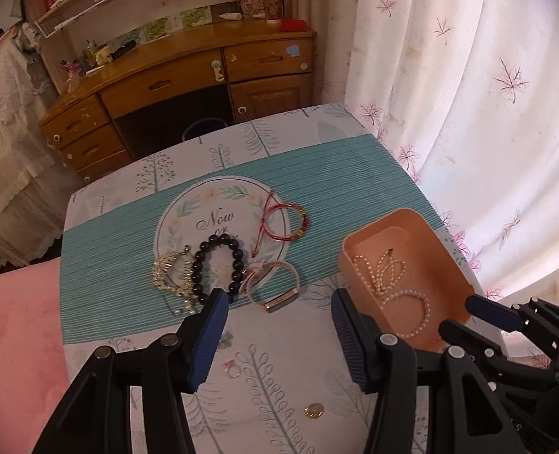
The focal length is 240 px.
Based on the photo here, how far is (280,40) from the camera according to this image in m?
0.68

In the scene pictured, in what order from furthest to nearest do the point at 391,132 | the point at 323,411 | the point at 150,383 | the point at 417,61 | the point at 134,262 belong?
the point at 391,132 → the point at 417,61 → the point at 134,262 → the point at 323,411 → the point at 150,383

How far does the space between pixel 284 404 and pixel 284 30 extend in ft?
3.40

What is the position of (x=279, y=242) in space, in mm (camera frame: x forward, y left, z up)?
(331, 0, -21)

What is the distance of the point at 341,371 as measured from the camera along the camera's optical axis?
0.789 ft

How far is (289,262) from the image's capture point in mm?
315

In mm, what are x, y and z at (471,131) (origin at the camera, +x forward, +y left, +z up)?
(287, -325, 163)

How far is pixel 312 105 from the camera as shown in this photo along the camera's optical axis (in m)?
0.97

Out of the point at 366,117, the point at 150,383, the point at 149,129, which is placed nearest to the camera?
the point at 150,383

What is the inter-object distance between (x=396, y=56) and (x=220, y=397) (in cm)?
76.6

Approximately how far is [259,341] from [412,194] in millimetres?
330

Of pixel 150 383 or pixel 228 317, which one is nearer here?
pixel 150 383

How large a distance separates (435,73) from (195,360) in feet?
1.93

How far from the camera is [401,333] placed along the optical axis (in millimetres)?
253

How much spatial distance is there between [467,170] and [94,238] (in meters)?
0.70

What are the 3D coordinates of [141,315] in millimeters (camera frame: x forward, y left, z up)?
(280, 193, -124)

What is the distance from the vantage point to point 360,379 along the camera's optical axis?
0.227 feet

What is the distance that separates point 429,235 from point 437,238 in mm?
15

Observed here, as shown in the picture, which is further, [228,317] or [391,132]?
[391,132]

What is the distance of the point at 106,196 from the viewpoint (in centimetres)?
39.1

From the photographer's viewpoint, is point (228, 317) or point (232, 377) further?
point (228, 317)

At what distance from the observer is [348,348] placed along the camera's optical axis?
9.1cm

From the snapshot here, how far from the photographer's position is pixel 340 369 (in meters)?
0.24
